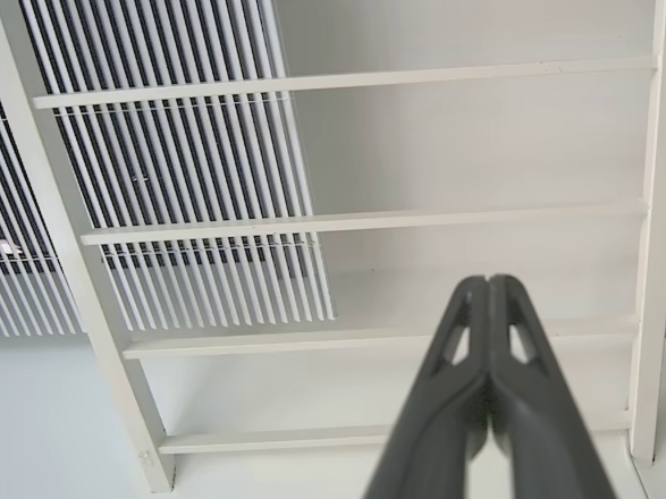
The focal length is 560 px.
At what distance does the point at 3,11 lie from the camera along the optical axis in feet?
2.630

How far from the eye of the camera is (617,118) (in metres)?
0.890

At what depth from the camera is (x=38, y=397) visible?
126.1 cm

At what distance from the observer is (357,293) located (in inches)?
44.19

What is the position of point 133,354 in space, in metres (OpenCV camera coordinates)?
(-0.322, 0.175, 1.023)

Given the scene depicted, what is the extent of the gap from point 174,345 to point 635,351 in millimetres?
764

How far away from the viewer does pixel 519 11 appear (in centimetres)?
86.9

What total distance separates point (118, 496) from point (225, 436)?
23.3 cm

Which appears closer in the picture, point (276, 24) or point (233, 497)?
point (276, 24)

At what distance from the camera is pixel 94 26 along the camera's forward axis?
847 millimetres

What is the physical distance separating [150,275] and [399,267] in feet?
1.429

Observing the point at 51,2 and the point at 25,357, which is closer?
the point at 51,2

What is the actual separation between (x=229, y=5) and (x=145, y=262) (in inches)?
18.13

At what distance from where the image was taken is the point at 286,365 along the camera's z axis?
3.692ft

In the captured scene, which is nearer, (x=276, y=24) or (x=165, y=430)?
(x=276, y=24)

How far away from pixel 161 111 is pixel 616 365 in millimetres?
853

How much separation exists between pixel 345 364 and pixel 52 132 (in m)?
0.600

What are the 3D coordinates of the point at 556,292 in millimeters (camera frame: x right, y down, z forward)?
(434, 85, 1032)

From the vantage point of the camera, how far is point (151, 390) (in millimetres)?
1179

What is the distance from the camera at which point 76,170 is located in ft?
3.134

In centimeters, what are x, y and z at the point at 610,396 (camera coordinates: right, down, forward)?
(48.5, 26.3, 90.5)
